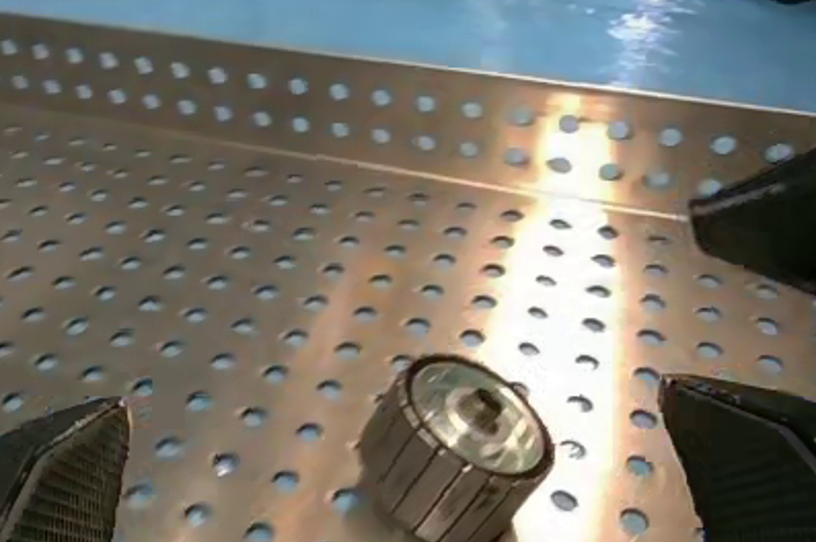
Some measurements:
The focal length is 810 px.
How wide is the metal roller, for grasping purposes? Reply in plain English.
About 0.039 m across.
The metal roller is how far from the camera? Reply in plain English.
I'd estimate 0.173 m.
